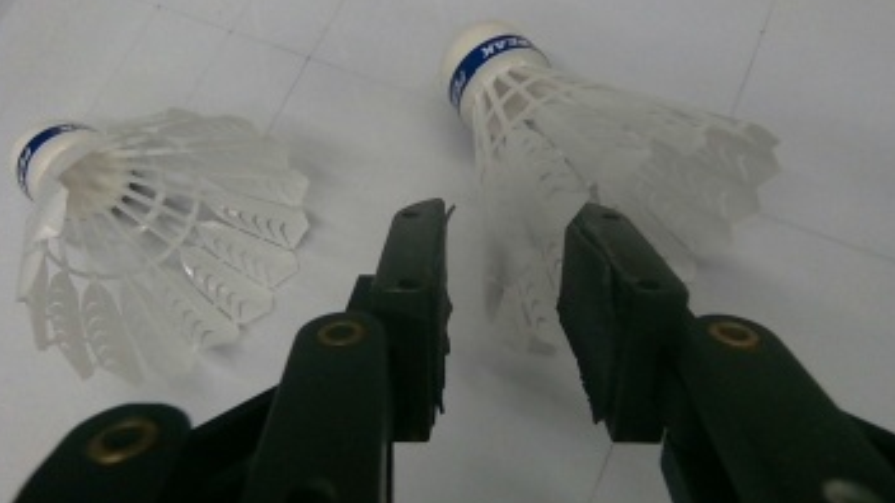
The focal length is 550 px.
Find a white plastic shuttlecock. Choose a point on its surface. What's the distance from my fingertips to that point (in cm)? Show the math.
Where the fingertips would meet: pixel (505, 265), depth ≈ 11.2 cm
White plastic shuttlecock: pixel (163, 227), depth ≈ 15.7 cm
Forward = object depth - fingertip depth = 15.7 - 11.2 = 4.5 cm
Right of the fingertips ≈ -9.4 cm
Down from the fingertips ≈ -0.8 cm
Total distance = sqrt(forward^2 + right^2 + down^2) = sqrt(4.5^2 + (-9.4)^2 + (-0.8)^2) = 10.5 cm
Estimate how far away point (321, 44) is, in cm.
17.0
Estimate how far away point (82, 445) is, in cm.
5.6
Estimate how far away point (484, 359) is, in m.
0.137
